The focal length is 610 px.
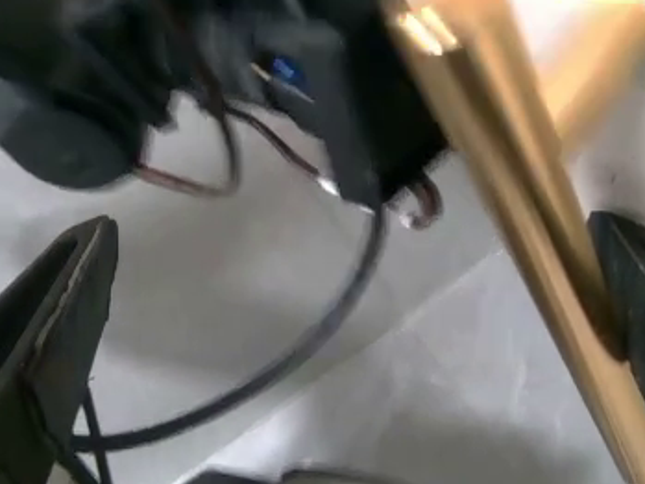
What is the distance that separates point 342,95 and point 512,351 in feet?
2.363

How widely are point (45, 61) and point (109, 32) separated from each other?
30 mm

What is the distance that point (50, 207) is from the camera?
2.194 feet

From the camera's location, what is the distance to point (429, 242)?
0.837 meters

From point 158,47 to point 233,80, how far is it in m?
0.035

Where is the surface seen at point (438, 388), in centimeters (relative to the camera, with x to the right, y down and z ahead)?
(15.8, 20.1, 82.7)

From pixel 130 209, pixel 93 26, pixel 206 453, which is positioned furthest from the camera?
pixel 206 453

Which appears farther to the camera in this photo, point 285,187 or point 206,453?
point 206,453

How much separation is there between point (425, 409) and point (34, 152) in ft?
2.244

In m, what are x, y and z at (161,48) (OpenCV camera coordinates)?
(-0.064, -0.076, 0.236)

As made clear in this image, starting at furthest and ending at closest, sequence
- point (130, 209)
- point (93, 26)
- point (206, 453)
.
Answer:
point (206, 453)
point (130, 209)
point (93, 26)

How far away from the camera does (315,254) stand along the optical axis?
79.8 cm

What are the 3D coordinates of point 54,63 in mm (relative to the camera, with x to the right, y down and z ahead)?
(-106, -70, 235)

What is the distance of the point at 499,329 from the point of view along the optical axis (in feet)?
2.707

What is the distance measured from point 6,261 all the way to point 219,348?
12.39 inches

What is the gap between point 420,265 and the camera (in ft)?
2.796

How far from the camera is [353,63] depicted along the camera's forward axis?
0.144m

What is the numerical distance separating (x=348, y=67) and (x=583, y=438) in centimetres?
68.2

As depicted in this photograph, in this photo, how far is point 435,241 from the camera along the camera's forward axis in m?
0.838

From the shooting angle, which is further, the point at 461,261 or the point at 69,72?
the point at 461,261

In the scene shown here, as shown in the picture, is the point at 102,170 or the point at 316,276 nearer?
the point at 102,170

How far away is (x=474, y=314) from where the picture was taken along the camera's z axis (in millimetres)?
858

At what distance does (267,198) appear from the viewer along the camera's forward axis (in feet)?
2.396
